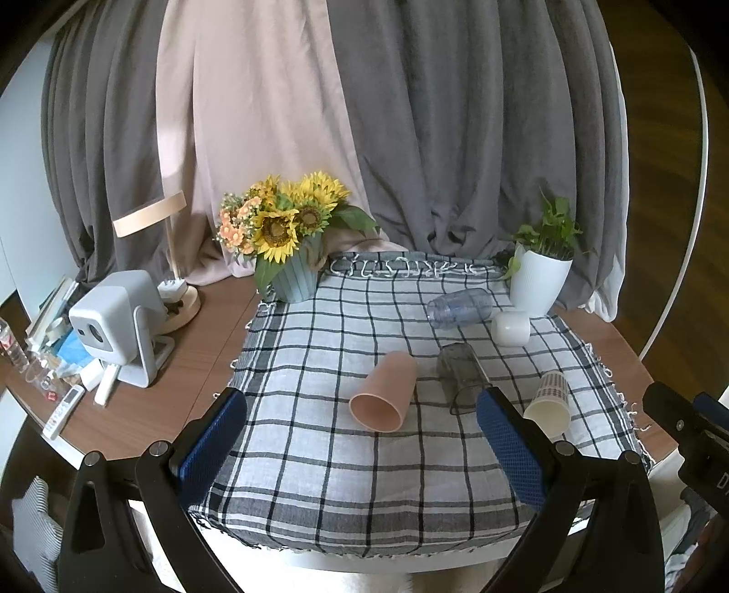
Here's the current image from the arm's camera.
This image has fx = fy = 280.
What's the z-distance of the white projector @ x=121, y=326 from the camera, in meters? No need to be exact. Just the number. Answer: 0.33
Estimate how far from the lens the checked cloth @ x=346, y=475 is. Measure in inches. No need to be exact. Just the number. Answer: 12
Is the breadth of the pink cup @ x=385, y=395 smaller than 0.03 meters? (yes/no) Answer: no
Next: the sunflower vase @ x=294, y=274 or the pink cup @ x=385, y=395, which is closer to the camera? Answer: pink cup
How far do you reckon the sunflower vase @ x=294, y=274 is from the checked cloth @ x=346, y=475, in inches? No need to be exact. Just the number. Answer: 16
